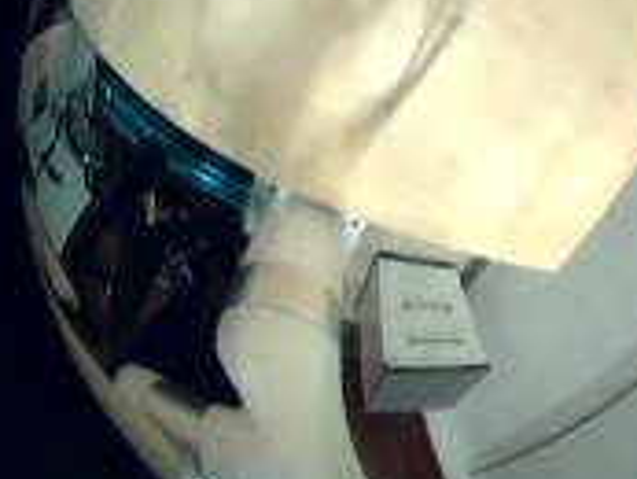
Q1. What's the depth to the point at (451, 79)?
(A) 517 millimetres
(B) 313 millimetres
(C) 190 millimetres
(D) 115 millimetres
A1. C

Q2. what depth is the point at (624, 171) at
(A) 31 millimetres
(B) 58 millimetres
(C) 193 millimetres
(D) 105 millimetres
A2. C

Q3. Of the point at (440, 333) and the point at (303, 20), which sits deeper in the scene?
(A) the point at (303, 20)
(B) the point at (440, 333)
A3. B

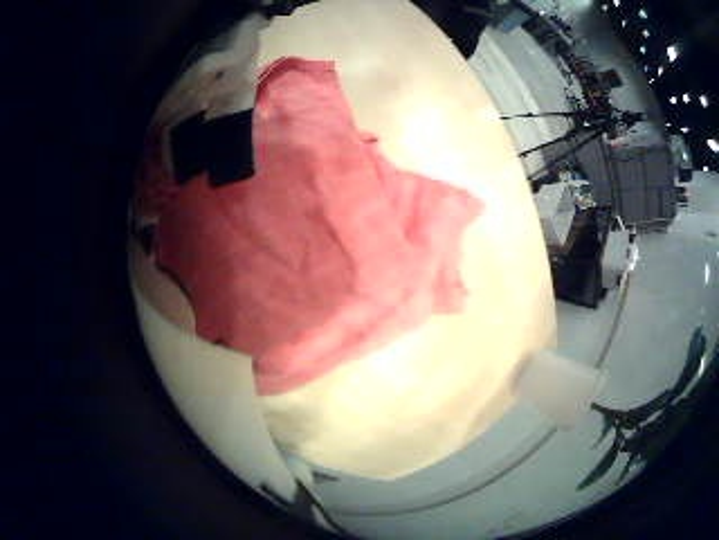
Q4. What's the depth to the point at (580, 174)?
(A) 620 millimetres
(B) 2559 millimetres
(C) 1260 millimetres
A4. C

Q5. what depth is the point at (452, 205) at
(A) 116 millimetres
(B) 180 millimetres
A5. B

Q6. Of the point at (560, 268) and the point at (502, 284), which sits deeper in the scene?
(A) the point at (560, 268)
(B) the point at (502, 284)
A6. A

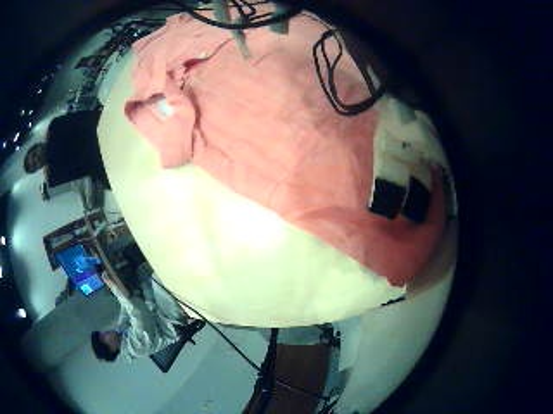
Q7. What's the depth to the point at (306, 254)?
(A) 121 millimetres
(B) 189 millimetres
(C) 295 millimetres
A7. A

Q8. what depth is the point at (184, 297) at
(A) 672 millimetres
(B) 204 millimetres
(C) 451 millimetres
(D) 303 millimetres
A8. D

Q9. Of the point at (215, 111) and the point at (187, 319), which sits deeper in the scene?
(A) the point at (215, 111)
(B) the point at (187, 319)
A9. B

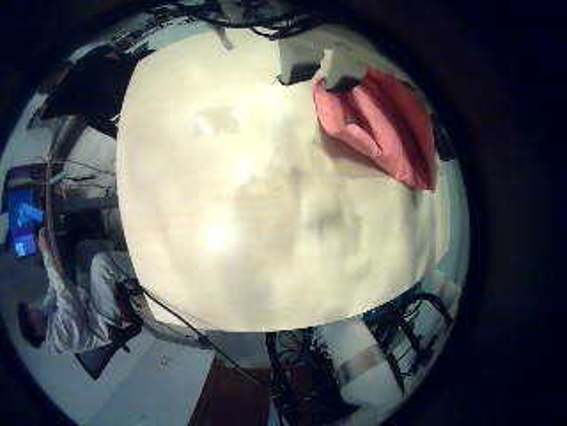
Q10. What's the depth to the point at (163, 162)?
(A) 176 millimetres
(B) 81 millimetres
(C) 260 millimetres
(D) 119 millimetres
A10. A

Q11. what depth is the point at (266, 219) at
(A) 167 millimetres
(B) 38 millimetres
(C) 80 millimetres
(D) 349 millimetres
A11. A

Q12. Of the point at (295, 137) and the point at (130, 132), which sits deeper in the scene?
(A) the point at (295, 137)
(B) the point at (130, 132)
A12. B

